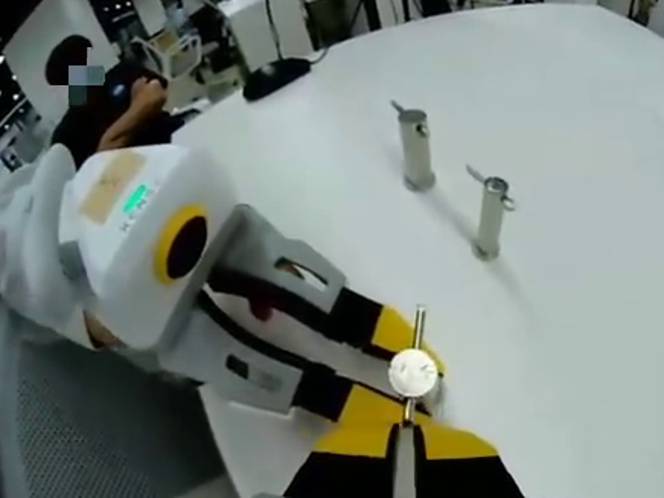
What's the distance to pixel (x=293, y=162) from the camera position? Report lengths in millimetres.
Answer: 312 mm
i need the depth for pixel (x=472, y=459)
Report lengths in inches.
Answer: 3 in
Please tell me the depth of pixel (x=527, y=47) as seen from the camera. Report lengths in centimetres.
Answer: 35 cm
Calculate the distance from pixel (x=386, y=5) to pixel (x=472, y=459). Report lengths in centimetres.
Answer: 213 cm
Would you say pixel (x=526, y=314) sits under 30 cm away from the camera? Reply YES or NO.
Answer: YES
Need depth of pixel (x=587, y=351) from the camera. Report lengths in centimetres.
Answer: 14 cm
